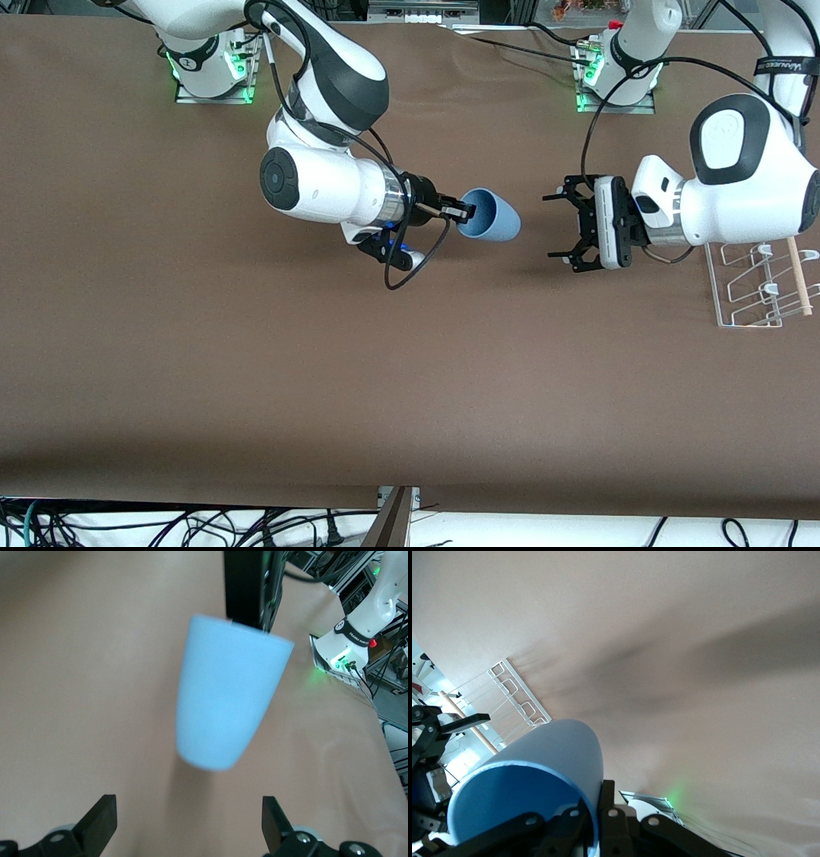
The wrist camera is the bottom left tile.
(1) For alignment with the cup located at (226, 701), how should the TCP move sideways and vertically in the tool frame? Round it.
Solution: Right by 0.03 m and up by 0.06 m
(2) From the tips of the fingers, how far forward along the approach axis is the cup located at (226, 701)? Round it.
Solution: 0.02 m
